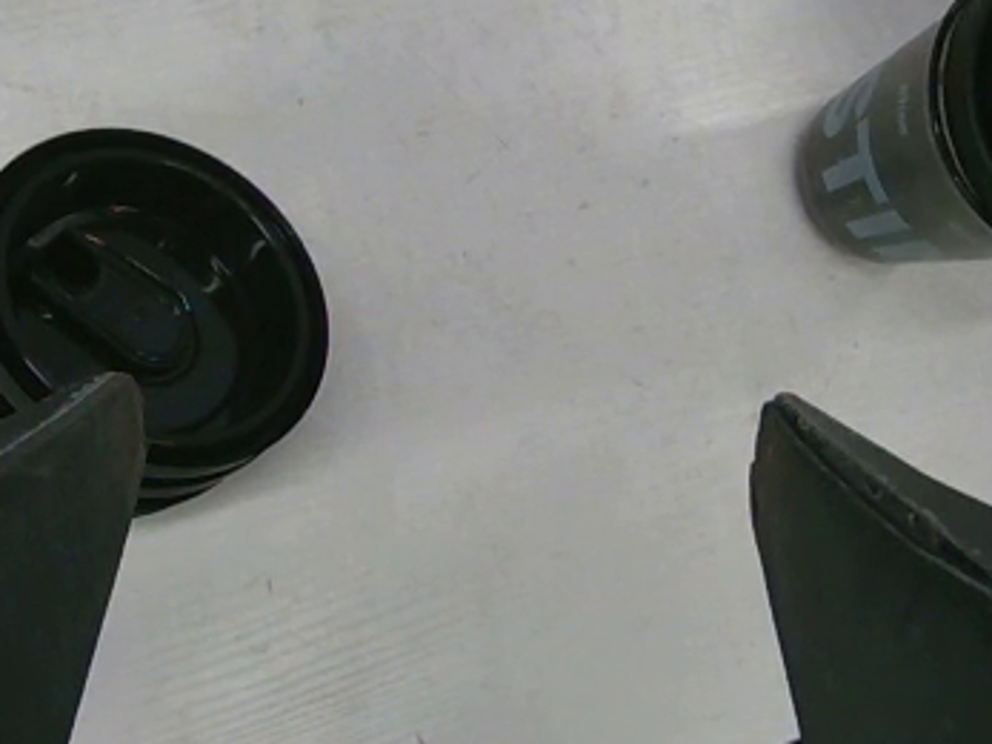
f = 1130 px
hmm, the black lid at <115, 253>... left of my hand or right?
Left
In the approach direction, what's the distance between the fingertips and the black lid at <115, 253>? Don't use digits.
Ninety-eight millimetres
